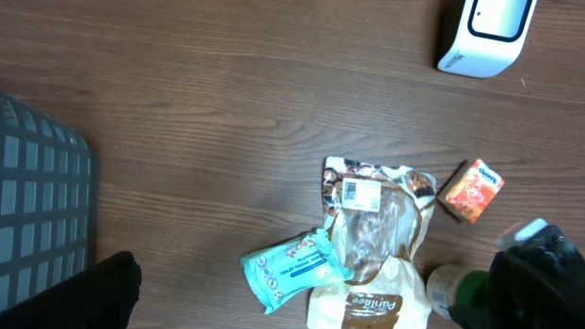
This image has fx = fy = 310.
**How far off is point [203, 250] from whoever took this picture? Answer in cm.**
40.1 cm.

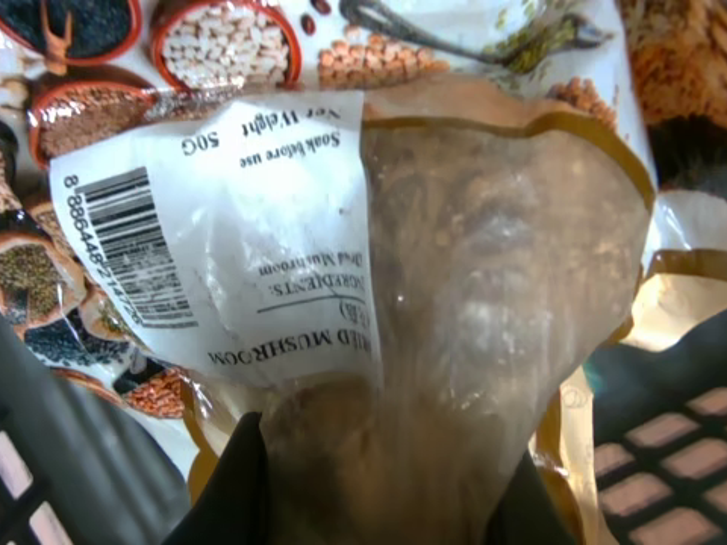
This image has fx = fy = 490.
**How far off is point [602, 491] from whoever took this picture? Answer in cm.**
22.4 cm.

